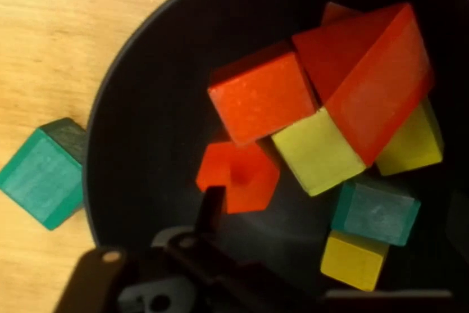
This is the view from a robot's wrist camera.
The gripper is over the small yellow block near (355, 261) and must go to the red-orange six-sided block near (249, 181). Which way across the image should it move, right or left?
Left

Which way should the small yellow block near (355, 261) slide to reach the nearer side edge of the photo, right or left?
Right

To approach the red-orange six-sided block near (249, 181) from the side facing the large red block near (379, 91), do I come in from the right or left, in the camera view?
Right

If this photo were rotated a quarter turn anticlockwise, which part would the green block near (379, 211) end up in, top or bottom?
Top

